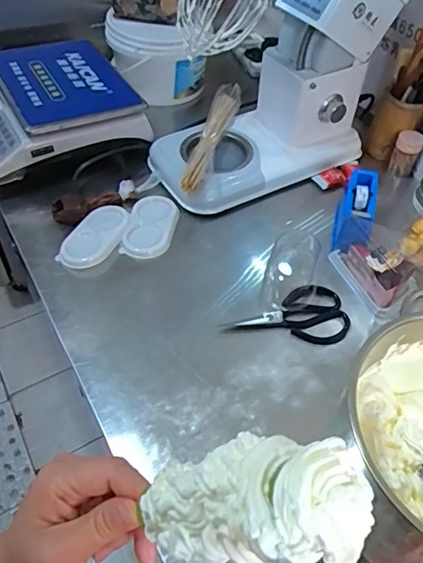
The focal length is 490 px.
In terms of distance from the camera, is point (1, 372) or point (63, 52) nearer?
point (63, 52)

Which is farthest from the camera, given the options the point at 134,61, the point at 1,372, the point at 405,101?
the point at 1,372

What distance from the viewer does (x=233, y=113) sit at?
99.4 centimetres

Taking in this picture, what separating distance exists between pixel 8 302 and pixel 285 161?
45.25 inches

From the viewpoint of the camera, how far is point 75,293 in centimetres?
75.9

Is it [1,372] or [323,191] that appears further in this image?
[1,372]

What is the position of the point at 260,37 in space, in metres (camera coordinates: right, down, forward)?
(0.124, -0.624, 1.225)

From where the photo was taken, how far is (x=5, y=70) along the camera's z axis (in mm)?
947

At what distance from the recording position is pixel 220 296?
755mm

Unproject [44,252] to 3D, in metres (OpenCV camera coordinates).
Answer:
(-0.284, -0.051, 0.838)

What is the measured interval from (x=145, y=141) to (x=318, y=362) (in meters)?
0.553

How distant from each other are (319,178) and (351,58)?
0.722 ft

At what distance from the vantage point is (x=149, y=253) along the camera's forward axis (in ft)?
2.708

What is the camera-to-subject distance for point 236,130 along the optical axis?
0.972m

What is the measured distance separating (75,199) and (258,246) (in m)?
0.322

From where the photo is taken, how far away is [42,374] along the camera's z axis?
4.897 ft

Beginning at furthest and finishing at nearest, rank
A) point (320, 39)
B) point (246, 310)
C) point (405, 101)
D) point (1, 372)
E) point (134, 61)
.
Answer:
1. point (1, 372)
2. point (134, 61)
3. point (405, 101)
4. point (320, 39)
5. point (246, 310)

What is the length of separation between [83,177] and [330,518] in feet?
2.888

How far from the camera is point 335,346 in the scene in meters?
0.720

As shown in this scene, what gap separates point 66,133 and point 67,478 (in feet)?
2.358

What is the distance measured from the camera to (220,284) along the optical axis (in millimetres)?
769

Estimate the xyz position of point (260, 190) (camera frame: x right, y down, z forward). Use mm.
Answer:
(90, -170, 904)
